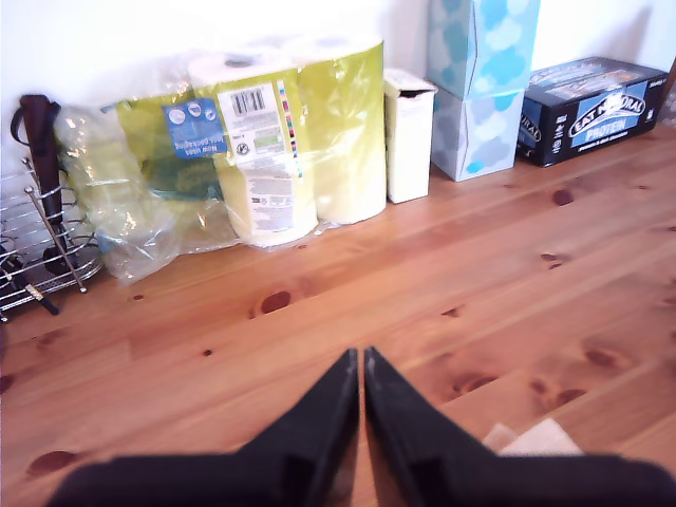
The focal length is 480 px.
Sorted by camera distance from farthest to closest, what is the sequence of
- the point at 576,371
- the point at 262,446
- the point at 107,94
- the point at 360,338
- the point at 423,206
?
the point at 423,206 > the point at 107,94 > the point at 360,338 > the point at 576,371 > the point at 262,446

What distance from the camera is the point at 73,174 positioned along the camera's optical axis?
52.8 centimetres

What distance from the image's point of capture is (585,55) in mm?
823

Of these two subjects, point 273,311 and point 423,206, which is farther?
point 423,206

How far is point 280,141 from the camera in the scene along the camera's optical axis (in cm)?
51.9

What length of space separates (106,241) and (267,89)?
258mm

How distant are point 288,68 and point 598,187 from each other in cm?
44.8

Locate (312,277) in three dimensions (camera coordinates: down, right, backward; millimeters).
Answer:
(21, -39, -558)

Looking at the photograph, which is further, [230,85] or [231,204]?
[231,204]

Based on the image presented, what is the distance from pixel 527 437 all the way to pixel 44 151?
544 millimetres

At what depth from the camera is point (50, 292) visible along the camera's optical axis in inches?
21.93

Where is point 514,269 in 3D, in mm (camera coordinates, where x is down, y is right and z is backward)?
(12, 190, -536)

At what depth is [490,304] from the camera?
495 millimetres

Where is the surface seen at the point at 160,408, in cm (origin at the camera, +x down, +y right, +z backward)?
(13.2, -16.5, -42.7)

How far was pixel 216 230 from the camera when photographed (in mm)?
595

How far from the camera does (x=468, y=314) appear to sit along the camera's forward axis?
0.487 m

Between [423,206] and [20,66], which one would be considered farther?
[423,206]

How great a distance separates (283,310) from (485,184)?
1.193 feet

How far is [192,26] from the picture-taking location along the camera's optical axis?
1.802 ft

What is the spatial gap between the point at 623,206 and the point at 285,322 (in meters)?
0.455

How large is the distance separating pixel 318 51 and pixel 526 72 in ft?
0.937

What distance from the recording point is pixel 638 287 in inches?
19.47

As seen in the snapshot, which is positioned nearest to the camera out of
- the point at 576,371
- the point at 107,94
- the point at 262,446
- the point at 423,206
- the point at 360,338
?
the point at 262,446
